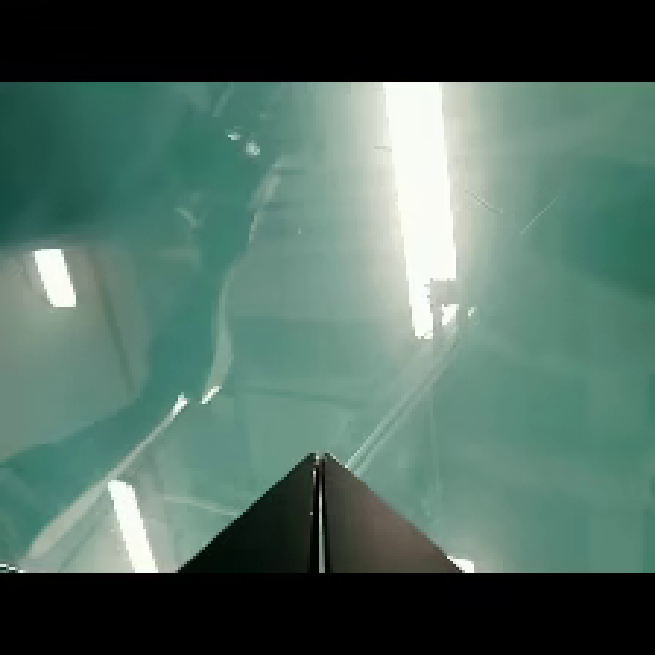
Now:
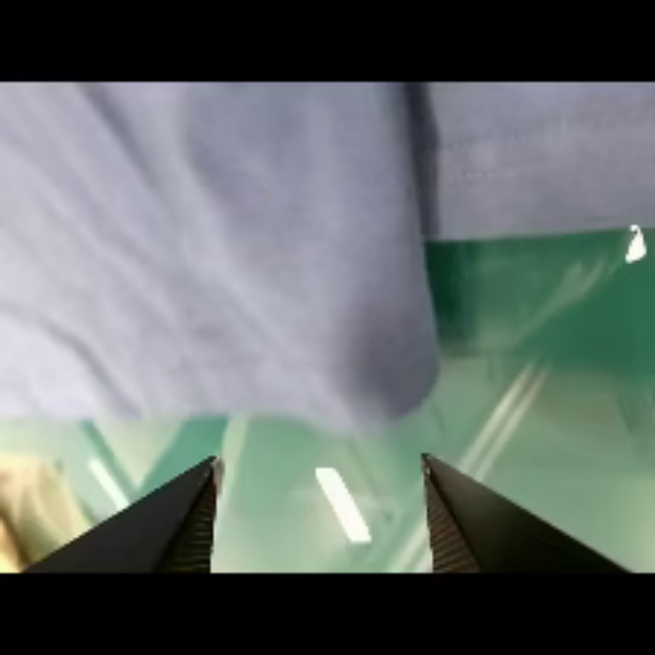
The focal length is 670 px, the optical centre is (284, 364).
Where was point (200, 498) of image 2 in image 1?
on the gripper
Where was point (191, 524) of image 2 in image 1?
on the gripper
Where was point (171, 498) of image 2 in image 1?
on the gripper
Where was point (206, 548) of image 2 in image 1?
on the gripper
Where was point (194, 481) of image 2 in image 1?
on the gripper
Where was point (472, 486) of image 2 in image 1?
on the gripper
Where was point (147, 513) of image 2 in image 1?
on the gripper
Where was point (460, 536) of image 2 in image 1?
on the gripper
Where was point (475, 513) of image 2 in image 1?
on the gripper
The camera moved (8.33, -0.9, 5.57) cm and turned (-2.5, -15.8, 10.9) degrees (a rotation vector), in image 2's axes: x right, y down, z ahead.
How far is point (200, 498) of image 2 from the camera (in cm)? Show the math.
In image 1: it moves with the camera, so can't triangulate
Depth by eye ≈ 14.5 cm
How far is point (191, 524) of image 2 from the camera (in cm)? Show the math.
In image 1: it moves with the camera, so can't triangulate
Depth by eye ≈ 14.0 cm
